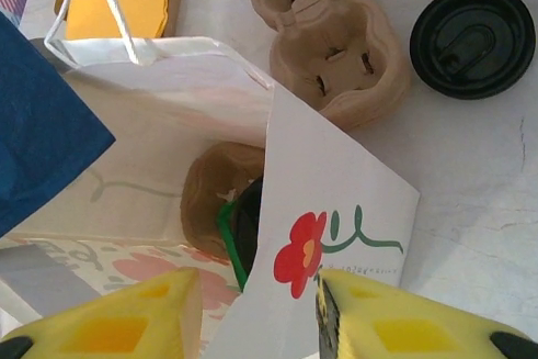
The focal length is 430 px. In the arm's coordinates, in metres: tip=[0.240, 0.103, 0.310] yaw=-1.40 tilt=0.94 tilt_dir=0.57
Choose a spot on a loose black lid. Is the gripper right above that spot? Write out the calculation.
Loose black lid: at (472, 42)
Spot straight below the gripper: (439, 296)
Offset right in the picture ~ 0.063 m
Offset up in the picture ~ 0.194 m
Picture right, in the arm's axes = (cos(yaw), sin(yaw)) = (cos(-1.40), sin(-1.40)) = (0.170, -0.985)
Picture up, in the arm's axes = (-sin(yaw), cos(yaw)) = (0.985, 0.170)
Move = offset right * picture right + offset up * picture up = 0.063 * (0.170, -0.985) + 0.194 * (0.985, 0.170) = (0.202, -0.029) m
Goal = tip + move = (0.240, 0.103) + (0.202, -0.029) = (0.442, 0.074) m
Length of the move = sqrt(0.202**2 + (-0.029)**2) = 0.204 m
Lined up (within 0.02 m)? 0.204 >= 0.02, so no
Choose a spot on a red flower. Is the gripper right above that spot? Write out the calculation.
Red flower: at (299, 255)
Spot straight below the gripper: (439, 296)
Offset right in the picture ~ -0.029 m
Offset up in the picture ~ 0.016 m
Picture right, in the arm's axes = (cos(yaw), sin(yaw)) = (cos(-1.40), sin(-1.40)) = (0.170, -0.985)
Picture up, in the arm's axes = (-sin(yaw), cos(yaw)) = (0.985, 0.170)
Move = offset right * picture right + offset up * picture up = -0.029 * (0.170, -0.985) + 0.016 * (0.985, 0.170) = (0.011, 0.031) m
Goal = tip + move = (0.240, 0.103) + (0.011, 0.031) = (0.251, 0.134) m
Length of the move = sqrt(0.011**2 + 0.031**2) = 0.033 m
Lined up (within 0.02 m)? 0.033 >= 0.02, so no
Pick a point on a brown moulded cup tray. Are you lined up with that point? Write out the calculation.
Brown moulded cup tray: at (328, 27)
Spot straight below the gripper: (439, 296)
Offset right in the picture ~ -0.046 m
Offset up in the picture ~ 0.221 m
Picture right, in the arm's axes = (cos(yaw), sin(yaw)) = (cos(-1.40), sin(-1.40)) = (0.170, -0.985)
Picture up, in the arm's axes = (-sin(yaw), cos(yaw)) = (0.985, 0.170)
Move = offset right * picture right + offset up * picture up = -0.046 * (0.170, -0.985) + 0.221 * (0.985, 0.170) = (0.210, 0.083) m
Goal = tip + move = (0.240, 0.103) + (0.210, 0.083) = (0.450, 0.186) m
Length of the move = sqrt(0.210**2 + 0.083**2) = 0.226 m
Lined up (within 0.02 m)? 0.226 >= 0.02, so no
